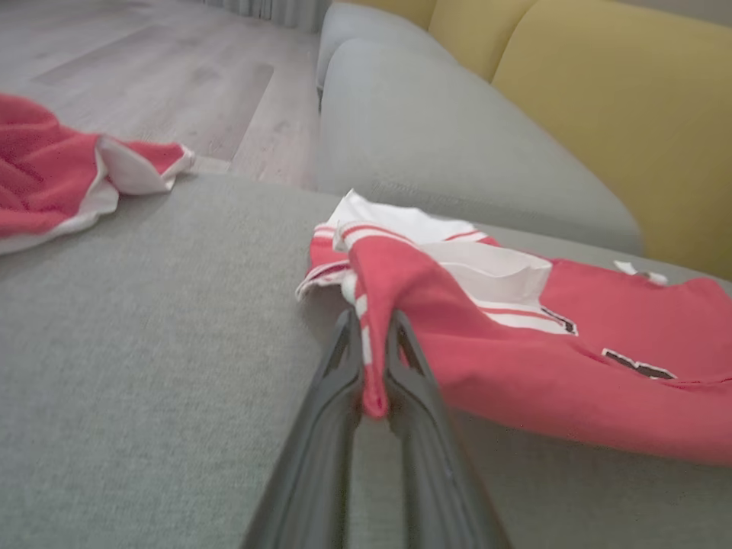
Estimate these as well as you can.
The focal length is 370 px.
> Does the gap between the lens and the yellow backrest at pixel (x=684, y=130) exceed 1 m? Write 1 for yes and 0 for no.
0
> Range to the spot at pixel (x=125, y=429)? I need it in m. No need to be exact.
0.16
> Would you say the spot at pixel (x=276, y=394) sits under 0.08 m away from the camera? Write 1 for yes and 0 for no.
0
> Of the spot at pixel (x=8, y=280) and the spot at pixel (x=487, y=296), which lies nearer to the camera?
spot at pixel (x=8, y=280)
